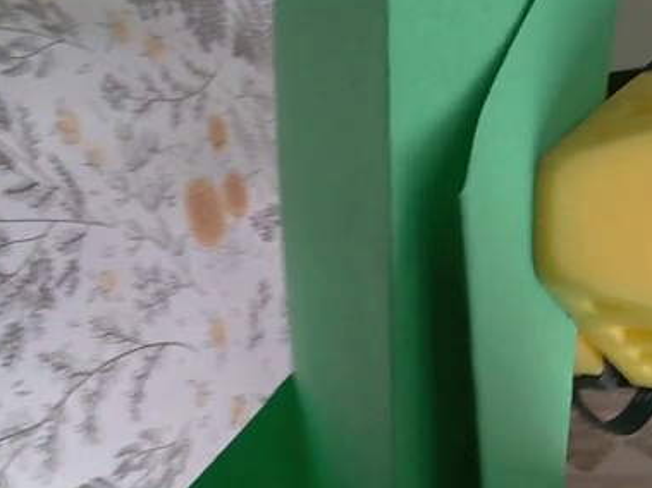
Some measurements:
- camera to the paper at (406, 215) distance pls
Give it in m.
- The depth is 0.078m.
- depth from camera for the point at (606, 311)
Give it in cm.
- The depth is 9.1cm.
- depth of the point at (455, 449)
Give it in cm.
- Looks like 8.2cm.
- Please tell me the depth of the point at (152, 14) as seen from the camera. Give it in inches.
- That's 14.0in.
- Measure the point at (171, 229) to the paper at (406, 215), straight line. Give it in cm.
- roughly 27.9cm
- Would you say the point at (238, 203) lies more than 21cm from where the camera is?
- yes
